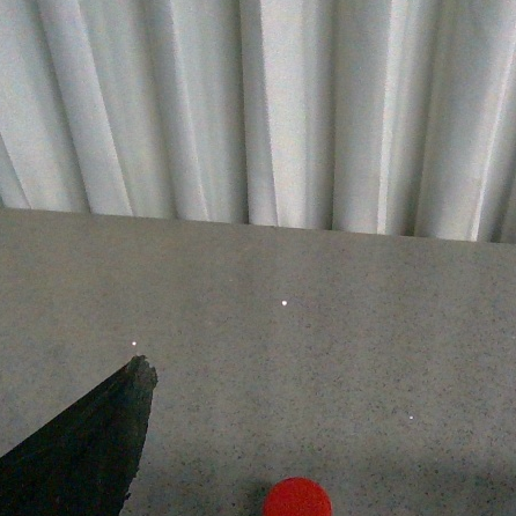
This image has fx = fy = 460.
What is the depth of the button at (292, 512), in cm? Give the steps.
Physical size ≈ 3.8 cm
Edge pixels: (262, 512), (331, 512)
Apparent size = 331 − 262 = 69 px
Distance = focal length × physical size ÷ apparent size = 460 × 3.8 ÷ 69 = 25.3 cm
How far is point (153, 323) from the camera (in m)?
0.517
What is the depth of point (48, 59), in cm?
63.9
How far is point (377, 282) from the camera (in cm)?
59.6
